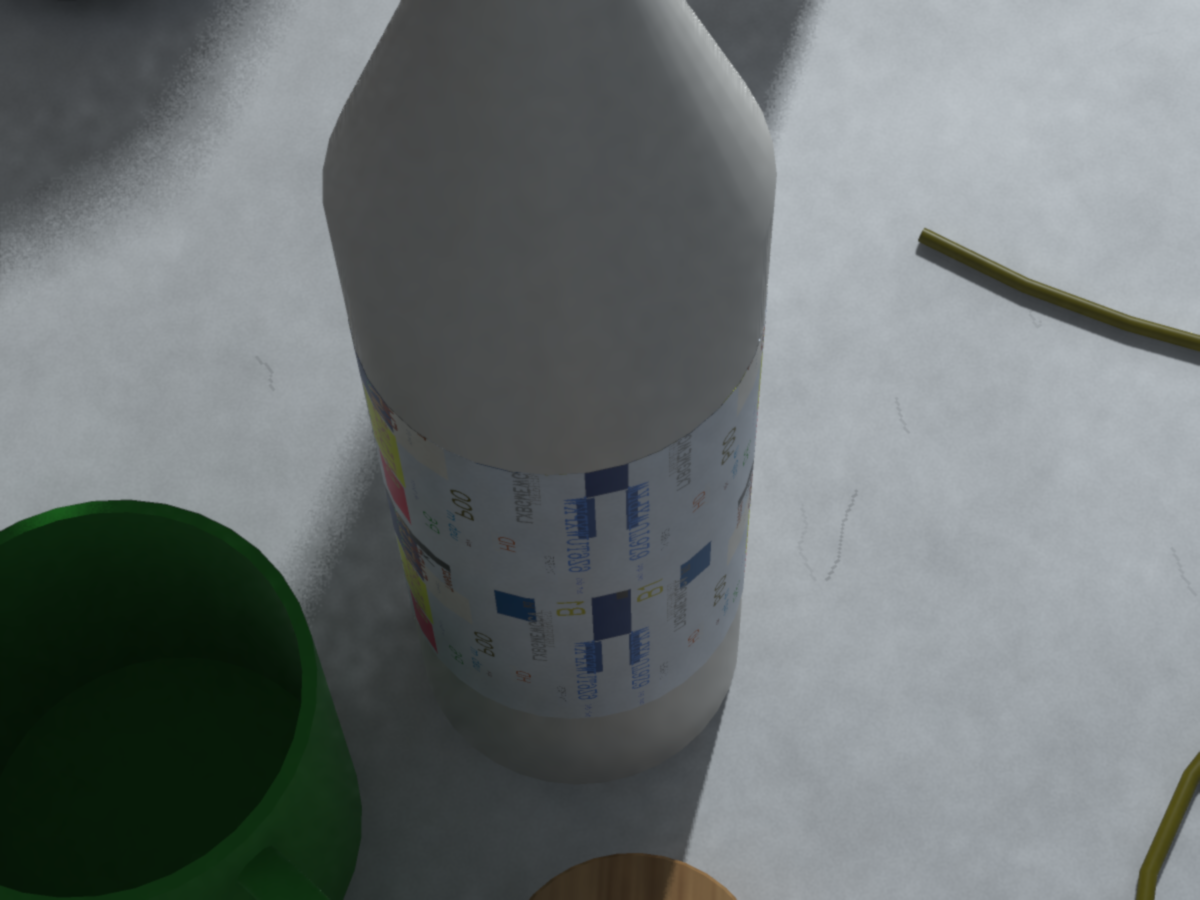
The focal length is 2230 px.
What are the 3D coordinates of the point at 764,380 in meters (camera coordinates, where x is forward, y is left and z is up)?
(0.568, -0.042, 0.018)

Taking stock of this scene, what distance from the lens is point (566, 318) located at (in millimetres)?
348

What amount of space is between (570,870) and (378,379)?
14.2 cm

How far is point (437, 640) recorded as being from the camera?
47.9 cm

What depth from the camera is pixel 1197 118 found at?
60.6 cm

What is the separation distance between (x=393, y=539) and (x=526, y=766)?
7.1 cm

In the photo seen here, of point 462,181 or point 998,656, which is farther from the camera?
point 998,656

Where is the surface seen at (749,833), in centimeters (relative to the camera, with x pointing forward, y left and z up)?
(51.0, -3.4, -8.8)

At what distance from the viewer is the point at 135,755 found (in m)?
0.518

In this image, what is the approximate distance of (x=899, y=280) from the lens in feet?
1.910

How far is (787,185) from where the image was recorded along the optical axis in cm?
59.8

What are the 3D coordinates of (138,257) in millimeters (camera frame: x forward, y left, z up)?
(591, 122, 51)

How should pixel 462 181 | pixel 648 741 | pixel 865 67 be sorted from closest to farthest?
pixel 462 181
pixel 648 741
pixel 865 67

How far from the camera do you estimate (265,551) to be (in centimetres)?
54.7

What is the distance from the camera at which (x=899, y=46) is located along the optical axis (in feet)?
2.034

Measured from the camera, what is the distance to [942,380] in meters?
0.567

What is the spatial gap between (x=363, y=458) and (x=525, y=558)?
0.153 m

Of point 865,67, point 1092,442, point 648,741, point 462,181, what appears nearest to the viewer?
point 462,181

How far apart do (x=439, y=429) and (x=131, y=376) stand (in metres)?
0.212

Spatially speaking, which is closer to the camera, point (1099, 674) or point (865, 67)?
point (1099, 674)

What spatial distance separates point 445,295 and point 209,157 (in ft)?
0.901

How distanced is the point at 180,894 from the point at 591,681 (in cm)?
9.4
